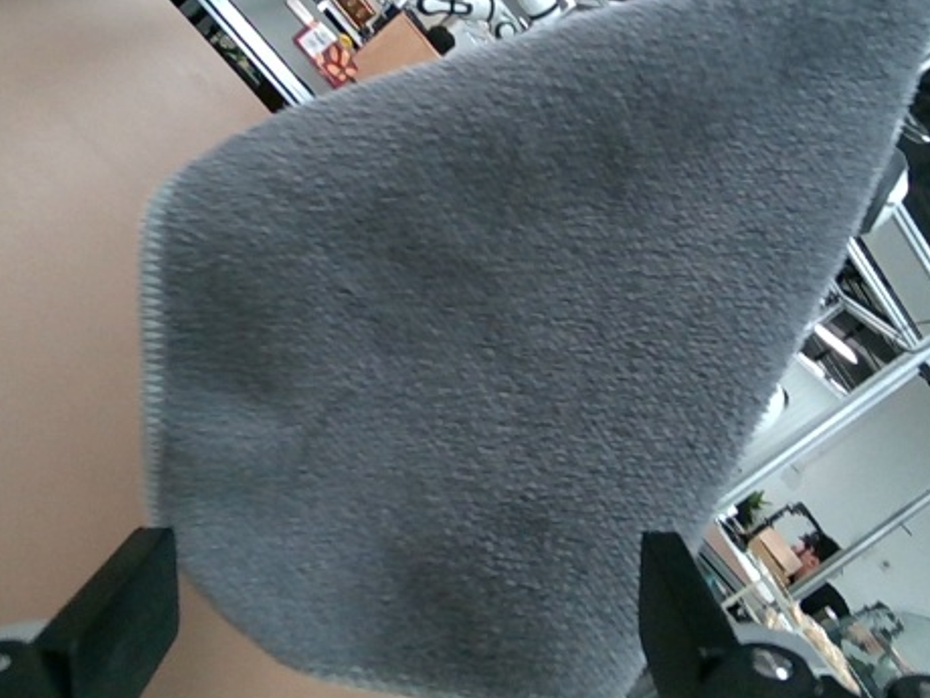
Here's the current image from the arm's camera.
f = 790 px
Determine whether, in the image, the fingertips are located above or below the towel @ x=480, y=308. The fingertips appear below the towel @ x=480, y=308 in the image.
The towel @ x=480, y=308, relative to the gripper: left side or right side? To line up with the towel @ x=480, y=308, the gripper must shift right.
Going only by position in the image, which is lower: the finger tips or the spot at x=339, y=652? In the image, the spot at x=339, y=652 appears lower than the finger tips.
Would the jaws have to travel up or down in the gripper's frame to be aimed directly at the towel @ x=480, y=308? In the tool frame, pointing straight at the towel @ x=480, y=308 requires the gripper to move up.
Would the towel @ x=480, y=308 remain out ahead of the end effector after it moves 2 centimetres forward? yes
